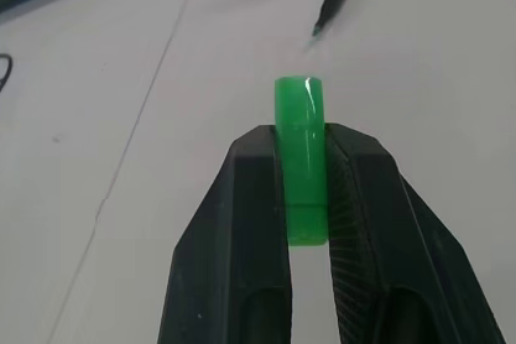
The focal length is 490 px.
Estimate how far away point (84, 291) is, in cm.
25.8
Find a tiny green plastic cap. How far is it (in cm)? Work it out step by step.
Location: (298, 93)
Endpoints: (298, 76), (304, 245)
Span in the image = √((304 - 298)² + (245 - 76)²) = 169 px
Actual span ≈ 3.1 cm
Distance from the camera = focal length × actual span / span in the image = 490 × 3.1 / 169 = 9.0 cm
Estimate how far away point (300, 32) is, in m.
0.293
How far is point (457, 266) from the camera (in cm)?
6.3
